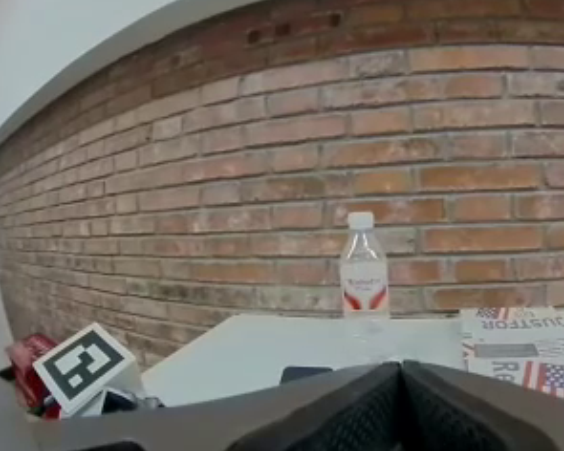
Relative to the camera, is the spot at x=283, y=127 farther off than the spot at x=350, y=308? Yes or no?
Yes
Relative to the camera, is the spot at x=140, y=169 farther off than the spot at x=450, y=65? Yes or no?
Yes
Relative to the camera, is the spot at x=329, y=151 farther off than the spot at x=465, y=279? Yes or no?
Yes
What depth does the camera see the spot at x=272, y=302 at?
26.1in
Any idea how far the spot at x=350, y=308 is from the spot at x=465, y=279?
10.7in
